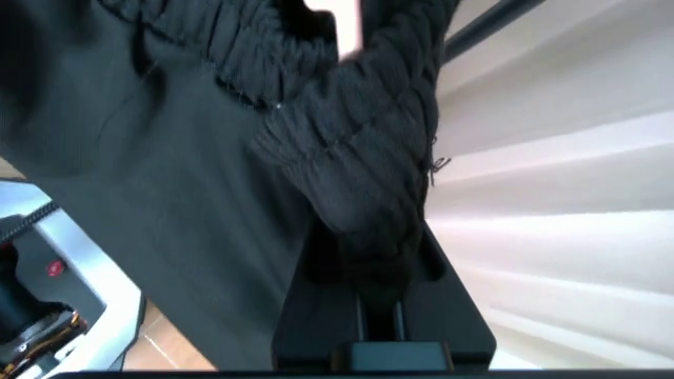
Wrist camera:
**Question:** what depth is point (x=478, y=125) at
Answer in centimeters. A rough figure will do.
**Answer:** Somewhere near 68 centimeters.

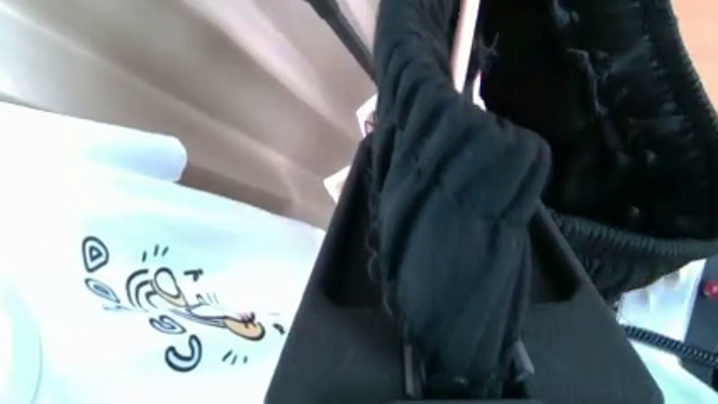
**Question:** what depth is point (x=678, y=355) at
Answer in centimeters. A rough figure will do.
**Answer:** Somewhere near 88 centimeters.

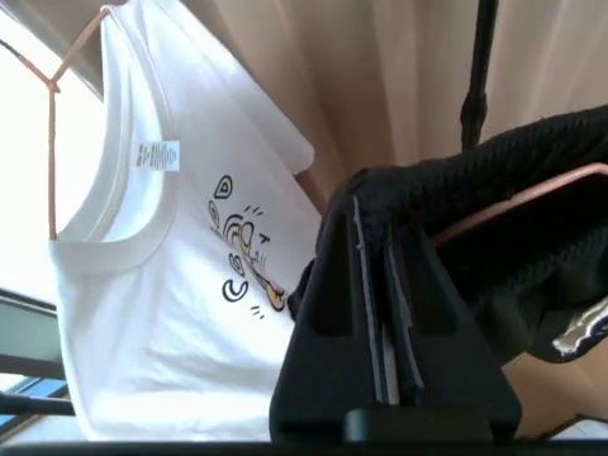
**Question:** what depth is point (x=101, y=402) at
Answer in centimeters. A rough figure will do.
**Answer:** Somewhere near 28 centimeters.

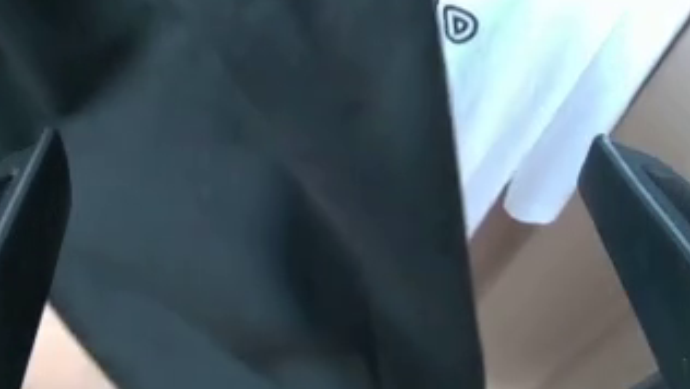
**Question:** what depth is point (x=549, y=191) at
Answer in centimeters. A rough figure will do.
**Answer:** Somewhere near 69 centimeters.

